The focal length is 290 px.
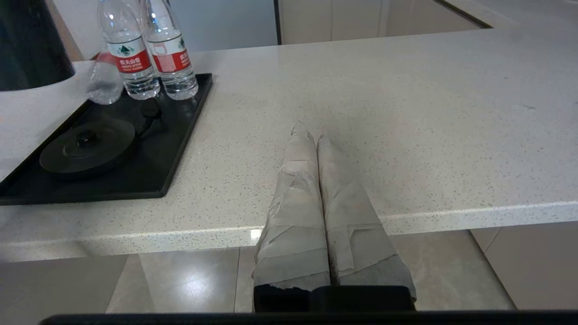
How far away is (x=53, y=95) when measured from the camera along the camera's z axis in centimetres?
62.7

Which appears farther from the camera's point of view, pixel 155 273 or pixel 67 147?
pixel 155 273

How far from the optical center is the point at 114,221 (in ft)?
1.205

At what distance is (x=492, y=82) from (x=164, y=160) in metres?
0.615

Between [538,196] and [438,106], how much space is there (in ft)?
0.705

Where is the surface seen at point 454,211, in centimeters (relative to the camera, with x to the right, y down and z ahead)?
(19.8, 5.8, 34.9)

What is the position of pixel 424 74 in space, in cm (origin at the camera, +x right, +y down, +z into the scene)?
(27.8, -18.5, 60.2)

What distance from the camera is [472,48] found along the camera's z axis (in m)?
0.682

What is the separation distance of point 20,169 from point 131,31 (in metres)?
0.288

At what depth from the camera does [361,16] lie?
1.850 m

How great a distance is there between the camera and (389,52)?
0.696 metres

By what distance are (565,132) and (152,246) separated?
61.4cm

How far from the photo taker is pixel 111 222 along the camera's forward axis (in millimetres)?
366

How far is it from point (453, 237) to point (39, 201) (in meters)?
1.443

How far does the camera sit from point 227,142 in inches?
18.69

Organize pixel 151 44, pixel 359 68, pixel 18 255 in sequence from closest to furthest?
pixel 18 255 < pixel 151 44 < pixel 359 68

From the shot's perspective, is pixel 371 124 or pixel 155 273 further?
pixel 155 273

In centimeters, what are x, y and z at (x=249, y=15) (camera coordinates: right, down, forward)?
(-24.3, -88.0, 172.3)

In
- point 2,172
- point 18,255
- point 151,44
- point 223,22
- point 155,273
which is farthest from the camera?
point 223,22

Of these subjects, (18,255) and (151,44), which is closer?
(18,255)

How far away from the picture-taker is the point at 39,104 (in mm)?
588

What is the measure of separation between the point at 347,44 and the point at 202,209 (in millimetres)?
587

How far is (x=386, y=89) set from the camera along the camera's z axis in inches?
22.41
